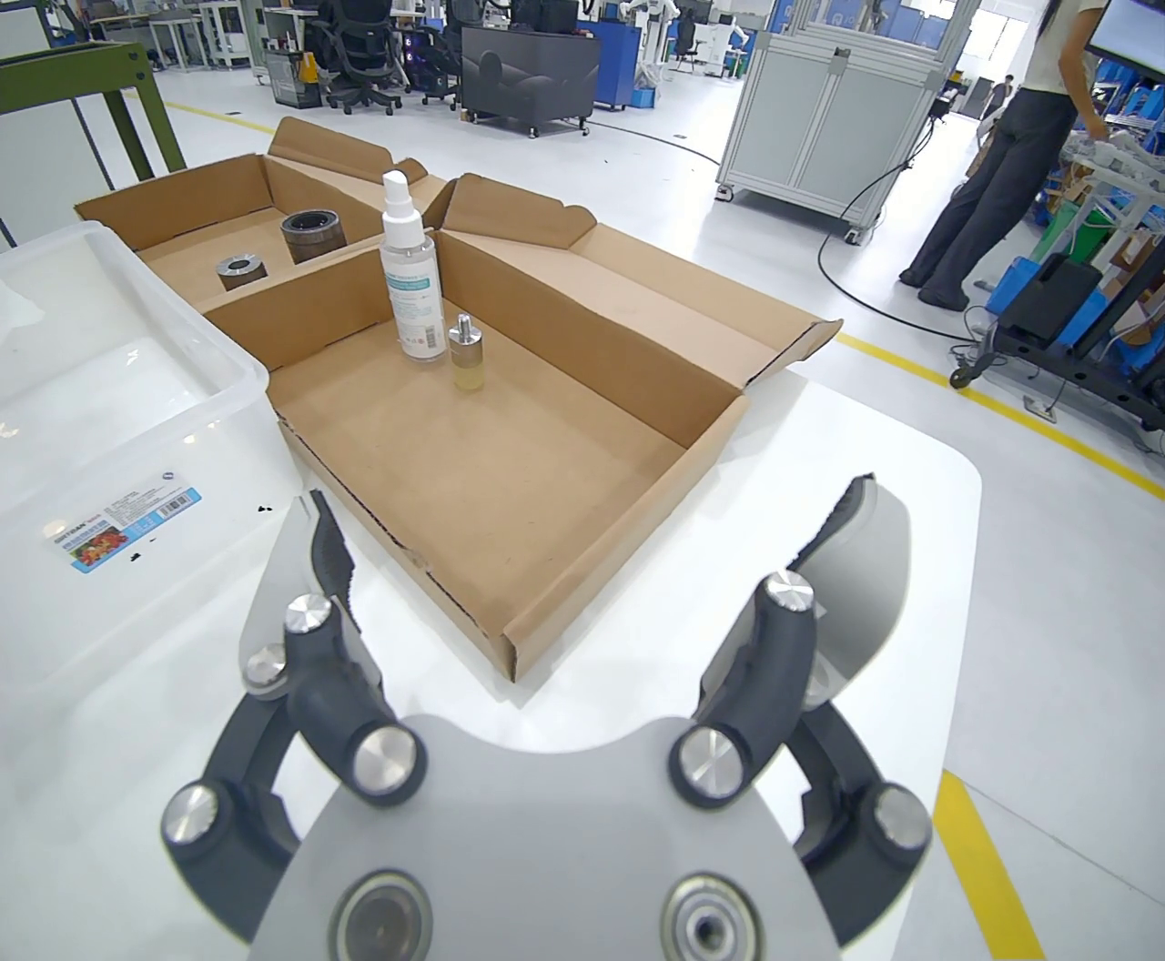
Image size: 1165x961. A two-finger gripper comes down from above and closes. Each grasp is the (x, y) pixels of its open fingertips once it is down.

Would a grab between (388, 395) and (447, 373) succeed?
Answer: No

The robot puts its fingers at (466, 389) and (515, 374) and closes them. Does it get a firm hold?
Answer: No

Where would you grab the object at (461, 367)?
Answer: [[442, 362], [491, 349]]

